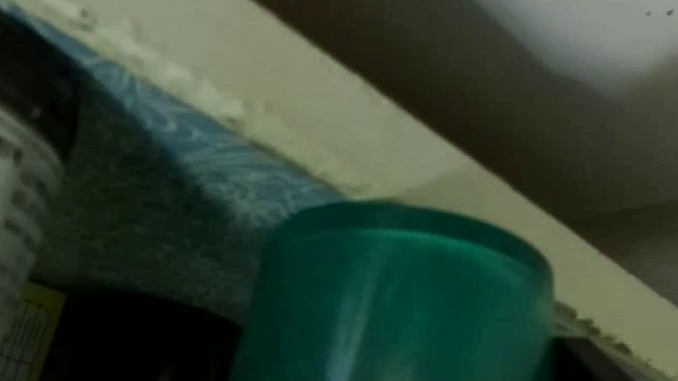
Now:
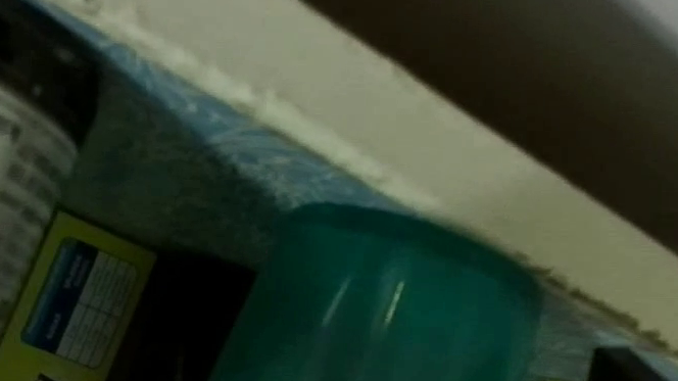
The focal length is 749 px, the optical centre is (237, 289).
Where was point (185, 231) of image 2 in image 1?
[110, 265]
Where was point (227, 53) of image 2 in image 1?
[218, 69]
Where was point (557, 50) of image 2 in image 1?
[449, 73]
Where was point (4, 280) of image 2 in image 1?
[7, 313]
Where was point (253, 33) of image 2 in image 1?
[241, 49]
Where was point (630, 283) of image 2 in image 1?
[566, 274]
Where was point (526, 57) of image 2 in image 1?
[420, 80]
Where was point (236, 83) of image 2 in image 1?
[228, 97]
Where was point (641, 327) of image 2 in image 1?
[578, 314]
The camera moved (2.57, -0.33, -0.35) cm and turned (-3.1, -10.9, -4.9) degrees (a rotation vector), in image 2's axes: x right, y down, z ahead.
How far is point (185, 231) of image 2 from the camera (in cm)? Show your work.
Match in image 1: (110, 265)
Lens distortion: small
Corrected for the turn = (110, 265) rotated by (3.1, 10.9, 4.9) degrees = (258, 220)
Parallax in x = 258 - 185 = 73 px
Pixels from centre = 258 - 237 = 21 px
Depth = (focal length * move right - pixels from centre * move ahead) / parallax = (749 * 2.57 - 21 * (-0.35)) / 73 = (1924.93 - (-7.35)) / 73 = 1932.28 / 73 = 26.5 cm
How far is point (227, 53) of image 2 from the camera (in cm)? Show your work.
Match in image 1: (218, 69)
Lens distortion: small
Corrected for the turn = (218, 69) rotated by (3.1, 10.9, 4.9) degrees = (384, 26)
Parallax in x = 384 - 227 = 157 px
Pixels from centre = 384 - 237 = 147 px
Depth = (focal length * move right - pixels from centre * move ahead) / parallax = (749 * 2.57 - 147 * (-0.35)) / 157 = (1924.93 - (-51.45)) / 157 = 1976.38 / 157 = 12.6 cm
